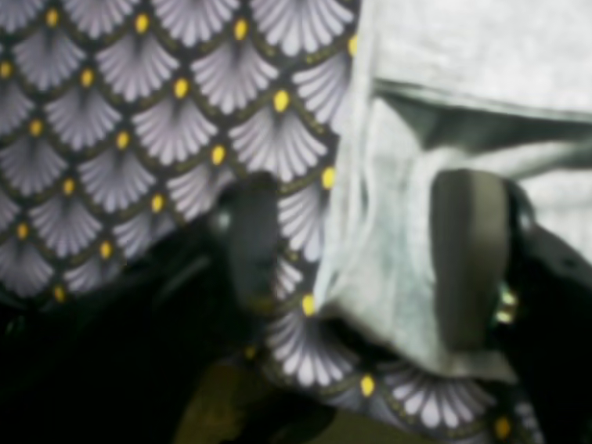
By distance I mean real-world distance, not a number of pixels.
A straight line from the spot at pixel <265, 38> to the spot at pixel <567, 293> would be 0.106 m long.
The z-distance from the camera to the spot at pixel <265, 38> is 0.129 m.
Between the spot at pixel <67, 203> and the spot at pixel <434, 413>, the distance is 0.142 m.
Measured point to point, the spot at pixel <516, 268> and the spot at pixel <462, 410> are 0.056 m apart.
